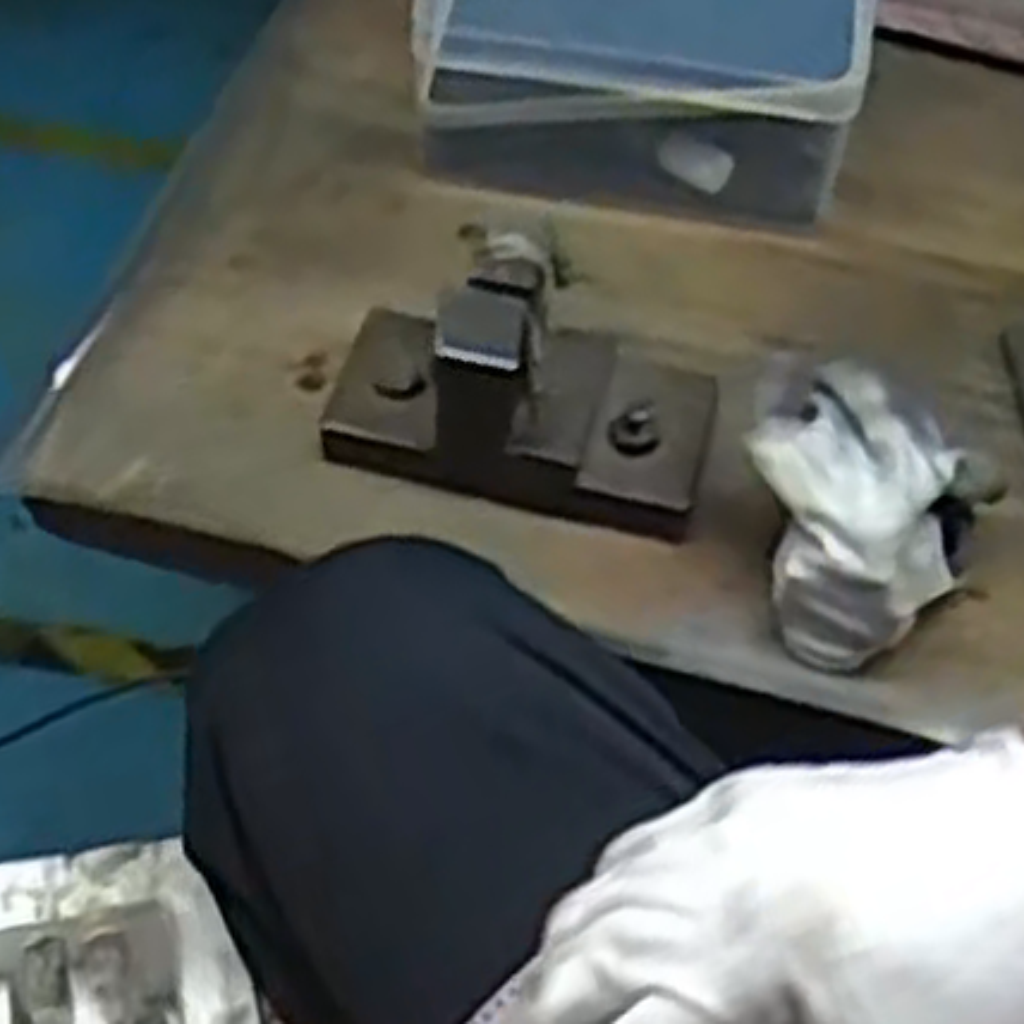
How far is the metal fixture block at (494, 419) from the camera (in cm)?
64.1
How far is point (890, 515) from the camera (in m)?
0.575
